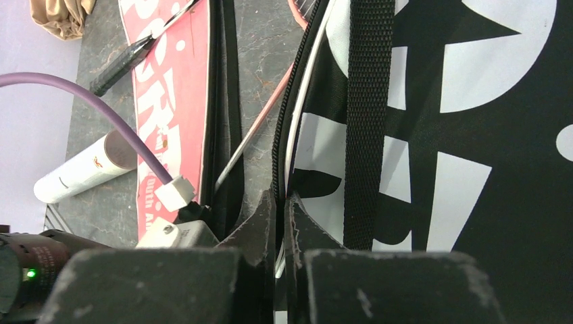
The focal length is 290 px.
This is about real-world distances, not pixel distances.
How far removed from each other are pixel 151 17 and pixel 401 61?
1.373 ft

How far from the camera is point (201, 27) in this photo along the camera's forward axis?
374 mm

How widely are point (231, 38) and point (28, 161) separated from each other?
0.727 m

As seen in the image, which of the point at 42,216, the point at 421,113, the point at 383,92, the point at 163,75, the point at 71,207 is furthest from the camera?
the point at 42,216

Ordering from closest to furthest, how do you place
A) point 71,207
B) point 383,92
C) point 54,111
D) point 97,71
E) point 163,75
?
point 383,92 < point 163,75 < point 97,71 < point 71,207 < point 54,111

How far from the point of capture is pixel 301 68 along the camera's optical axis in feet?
0.414

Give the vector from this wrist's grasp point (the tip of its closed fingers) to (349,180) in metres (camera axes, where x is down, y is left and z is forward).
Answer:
(-0.007, -0.036, 0.007)

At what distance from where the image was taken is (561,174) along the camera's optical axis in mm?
155

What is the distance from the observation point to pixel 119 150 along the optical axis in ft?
1.430

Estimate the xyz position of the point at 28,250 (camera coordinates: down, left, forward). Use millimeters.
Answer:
(54, 160, 181)

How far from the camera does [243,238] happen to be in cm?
8.5

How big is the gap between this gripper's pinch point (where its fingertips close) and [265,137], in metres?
0.172

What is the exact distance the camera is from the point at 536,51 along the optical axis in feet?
0.528

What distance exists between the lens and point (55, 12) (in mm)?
638

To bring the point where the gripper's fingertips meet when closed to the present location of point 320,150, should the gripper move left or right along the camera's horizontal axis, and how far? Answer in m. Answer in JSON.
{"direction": "right", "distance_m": 0.020}

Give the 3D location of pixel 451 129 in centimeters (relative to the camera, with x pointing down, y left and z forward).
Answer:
(-2.1, -10.3, 18.1)

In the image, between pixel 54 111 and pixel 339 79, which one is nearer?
pixel 339 79

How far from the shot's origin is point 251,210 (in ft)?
1.057

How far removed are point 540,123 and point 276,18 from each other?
0.824 ft

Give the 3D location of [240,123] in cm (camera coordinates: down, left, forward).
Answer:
(-4.6, 5.1, 33.8)

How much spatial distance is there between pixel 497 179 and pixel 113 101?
61.0 cm

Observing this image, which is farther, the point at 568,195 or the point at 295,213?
the point at 568,195

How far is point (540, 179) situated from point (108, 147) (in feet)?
1.583

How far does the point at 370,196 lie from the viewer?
0.161m

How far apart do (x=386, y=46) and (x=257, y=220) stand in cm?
10.4

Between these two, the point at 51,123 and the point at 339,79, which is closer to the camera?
the point at 339,79

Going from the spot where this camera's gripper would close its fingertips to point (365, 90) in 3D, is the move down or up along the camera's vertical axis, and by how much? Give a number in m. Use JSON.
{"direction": "up", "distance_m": 0.053}
